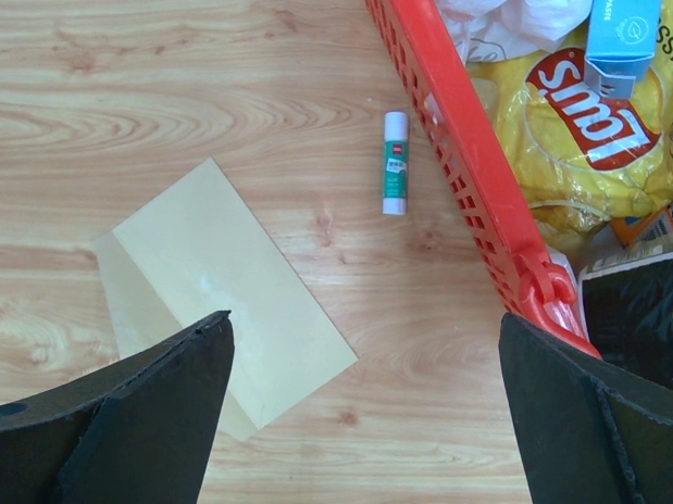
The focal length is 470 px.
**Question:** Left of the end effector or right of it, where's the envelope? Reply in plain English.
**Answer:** Aligning the TCP with the envelope requires a shift to the left.

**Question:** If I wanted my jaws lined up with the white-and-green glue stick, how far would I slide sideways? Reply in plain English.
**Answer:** The horizontal offset in the image from the tool tip to the white-and-green glue stick is 22 millimeters right.

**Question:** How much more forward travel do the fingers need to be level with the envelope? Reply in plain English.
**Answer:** Projected onto the approach axis, the distance from the fingertips to the envelope comes to 172 millimeters.

